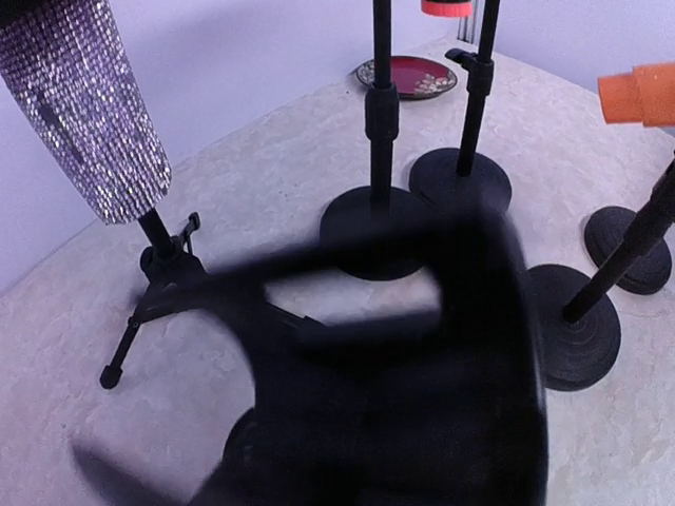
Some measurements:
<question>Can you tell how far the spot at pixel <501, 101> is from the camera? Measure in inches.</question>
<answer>20.1 inches.</answer>
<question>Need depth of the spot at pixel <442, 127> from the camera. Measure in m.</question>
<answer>0.464 metres.</answer>
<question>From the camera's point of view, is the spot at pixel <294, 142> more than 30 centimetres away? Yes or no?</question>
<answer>Yes.</answer>
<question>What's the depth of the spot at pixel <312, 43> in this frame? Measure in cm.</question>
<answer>48.6 centimetres.</answer>
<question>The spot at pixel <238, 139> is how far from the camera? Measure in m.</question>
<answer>0.467 metres.</answer>
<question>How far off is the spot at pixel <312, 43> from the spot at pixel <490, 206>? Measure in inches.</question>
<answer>13.8 inches.</answer>
